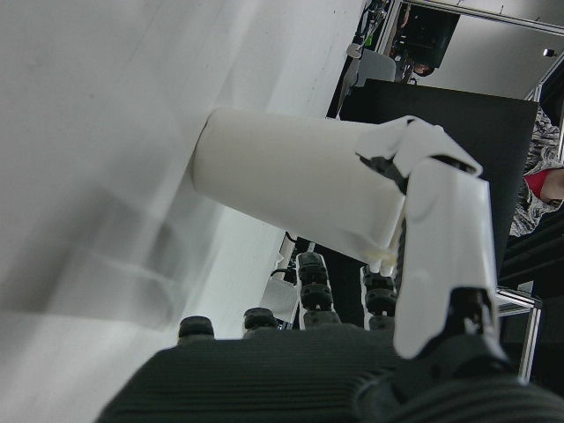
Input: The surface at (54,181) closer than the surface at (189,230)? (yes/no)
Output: Yes.
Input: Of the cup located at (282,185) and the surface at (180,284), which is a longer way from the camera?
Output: The surface at (180,284).
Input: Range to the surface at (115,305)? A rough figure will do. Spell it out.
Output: Eighteen centimetres.
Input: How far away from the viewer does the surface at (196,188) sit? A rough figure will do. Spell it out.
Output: Twenty-three centimetres.
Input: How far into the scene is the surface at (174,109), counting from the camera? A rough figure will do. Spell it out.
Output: Eighteen centimetres.
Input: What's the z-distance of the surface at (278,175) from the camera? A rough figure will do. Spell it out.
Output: Twenty centimetres.
